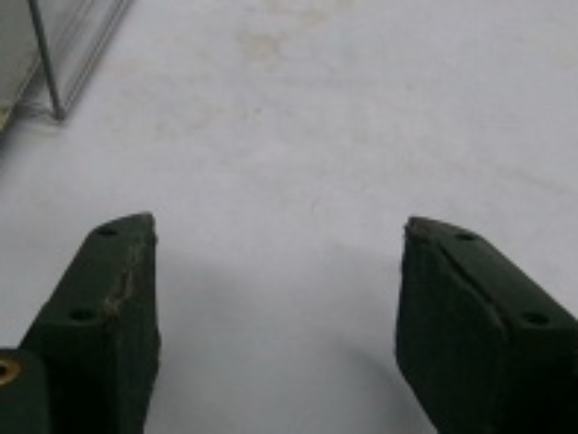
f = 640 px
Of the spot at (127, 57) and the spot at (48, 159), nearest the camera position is the spot at (48, 159).
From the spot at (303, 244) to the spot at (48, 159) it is 0.058 meters.
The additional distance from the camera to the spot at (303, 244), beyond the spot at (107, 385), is 0.059 meters.
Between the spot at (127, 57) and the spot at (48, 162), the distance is 0.037 meters.
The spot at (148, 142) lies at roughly 0.140 meters from the camera.
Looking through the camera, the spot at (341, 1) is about 0.176 meters away.
